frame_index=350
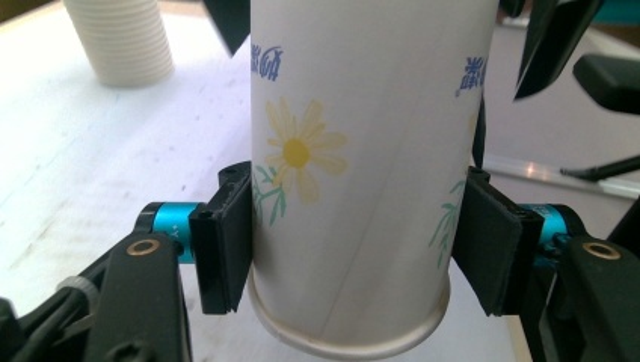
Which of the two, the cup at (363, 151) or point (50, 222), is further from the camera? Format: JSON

{"value": "point (50, 222)"}

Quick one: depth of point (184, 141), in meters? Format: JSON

{"value_m": 0.257}

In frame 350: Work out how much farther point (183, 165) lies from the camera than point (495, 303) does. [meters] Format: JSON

{"value_m": 0.163}

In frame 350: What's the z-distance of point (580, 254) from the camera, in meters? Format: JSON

{"value_m": 0.061}

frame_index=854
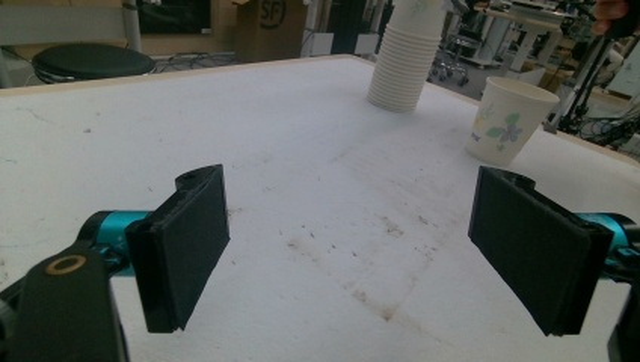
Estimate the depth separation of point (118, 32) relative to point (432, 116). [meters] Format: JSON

{"value_m": 1.229}

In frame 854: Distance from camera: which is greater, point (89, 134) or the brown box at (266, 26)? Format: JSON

{"value": "brown box at (266, 26)"}

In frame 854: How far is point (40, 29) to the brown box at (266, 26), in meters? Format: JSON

{"value_m": 1.386}

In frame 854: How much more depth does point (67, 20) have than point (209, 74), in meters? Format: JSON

{"value_m": 1.042}

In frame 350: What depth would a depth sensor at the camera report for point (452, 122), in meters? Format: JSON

{"value_m": 0.062}

